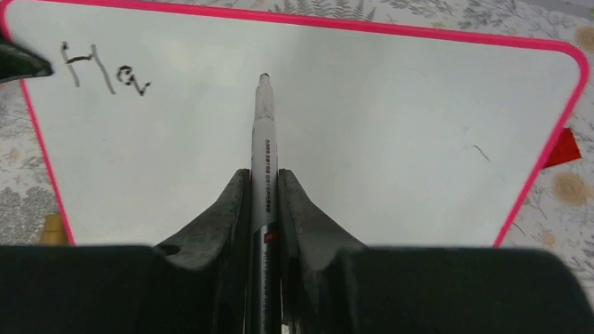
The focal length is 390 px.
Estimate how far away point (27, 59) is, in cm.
29.7
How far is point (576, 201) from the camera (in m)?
0.439
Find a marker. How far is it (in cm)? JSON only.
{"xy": [264, 286], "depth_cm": 10.1}
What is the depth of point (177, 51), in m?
0.282
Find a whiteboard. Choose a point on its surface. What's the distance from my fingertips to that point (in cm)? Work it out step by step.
Where the fingertips would meet: at (264, 178), depth ≈ 14.9 cm
Whiteboard: at (423, 111), depth ≈ 27.4 cm
Forward = object depth - fingertip depth = 27.4 - 14.9 = 12.5 cm
Right of the fingertips ≈ 11.4 cm
Down from the fingertips ≈ -3.3 cm
Distance = √(forward² + right² + down²) = √(12.5² + 11.4² + (-3.3)²) = 17.2 cm
